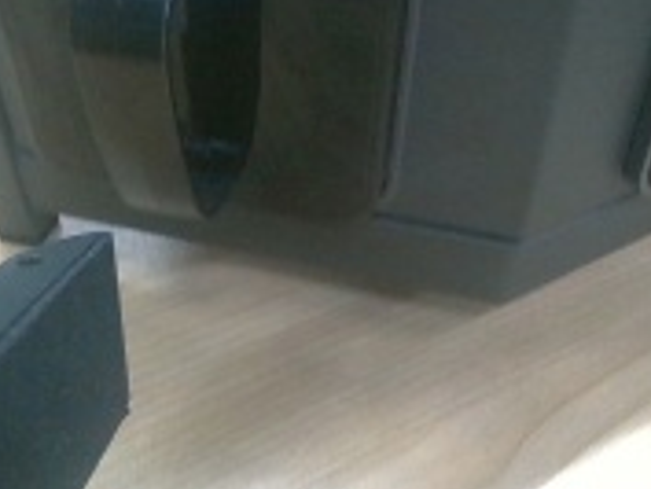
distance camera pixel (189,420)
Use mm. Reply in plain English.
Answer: Measured from the camera, pixel (189,420) is 169 millimetres away.
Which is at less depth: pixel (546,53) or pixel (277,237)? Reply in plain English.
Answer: Looking at pixel (546,53) and pixel (277,237), what sits nearer the lens is pixel (546,53).
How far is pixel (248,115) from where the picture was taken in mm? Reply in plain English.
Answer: From the lens, pixel (248,115) is about 147 millimetres away.
